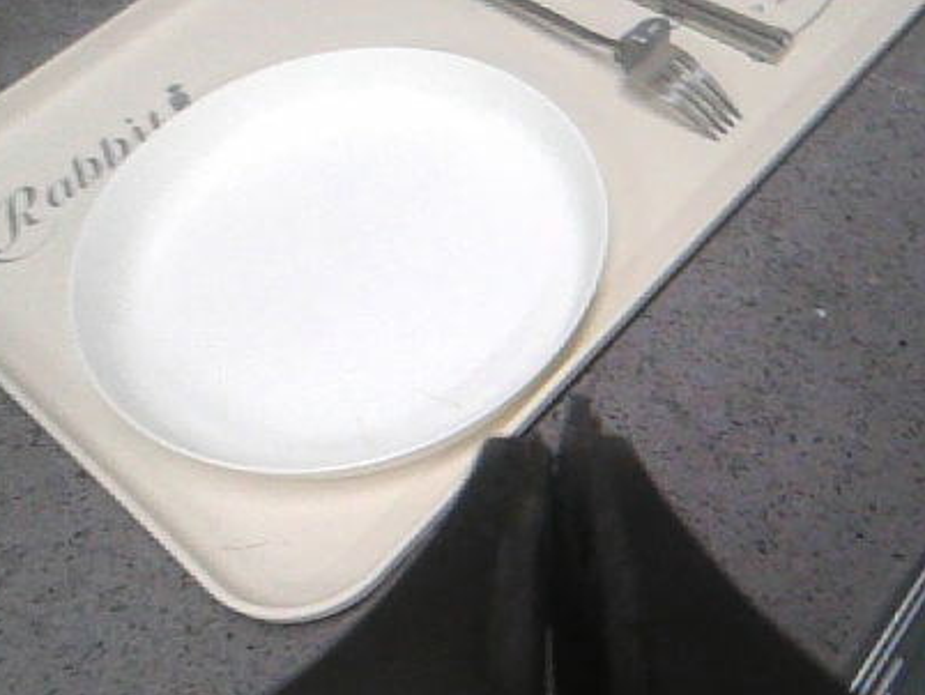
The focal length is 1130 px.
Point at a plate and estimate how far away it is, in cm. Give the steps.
Location: (346, 254)
Opposite edges: (74, 261), (601, 261)
Apparent size = 601 - 74 = 527 px
Real size ≈ 18.1 cm
Distance from the camera = focal length · real size / apparent size = 1130 · 18.1 / 527 = 38.8 cm
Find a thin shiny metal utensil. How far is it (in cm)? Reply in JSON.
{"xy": [659, 67], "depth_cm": 45.1}
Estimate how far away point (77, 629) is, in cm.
32.9
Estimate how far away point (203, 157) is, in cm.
42.8
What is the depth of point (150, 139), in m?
0.420
